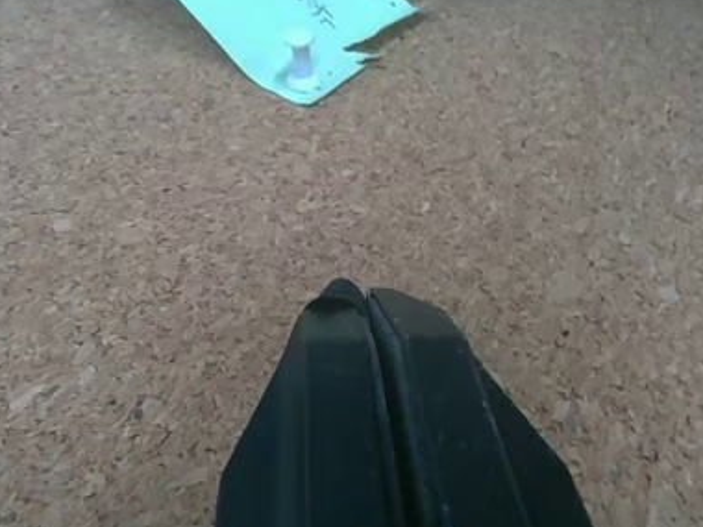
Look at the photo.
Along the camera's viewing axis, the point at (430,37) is 17.5 cm out.
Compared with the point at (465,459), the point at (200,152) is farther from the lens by 7.7 cm.
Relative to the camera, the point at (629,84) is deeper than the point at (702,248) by 3.5 cm.
